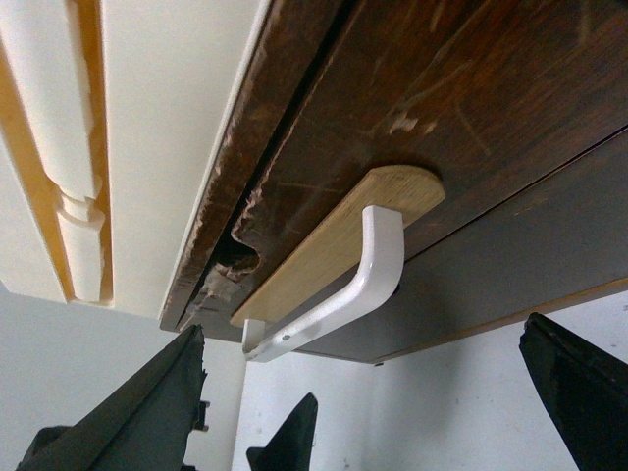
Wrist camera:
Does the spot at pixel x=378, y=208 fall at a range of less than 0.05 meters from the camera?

no

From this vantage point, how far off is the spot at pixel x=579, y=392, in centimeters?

8.0 centimeters

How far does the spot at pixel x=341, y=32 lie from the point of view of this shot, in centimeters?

7.8 centimeters

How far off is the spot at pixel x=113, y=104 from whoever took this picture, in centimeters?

10.8 centimeters

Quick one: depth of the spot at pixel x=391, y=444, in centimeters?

31.5 centimeters

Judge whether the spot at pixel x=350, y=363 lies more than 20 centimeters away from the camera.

yes

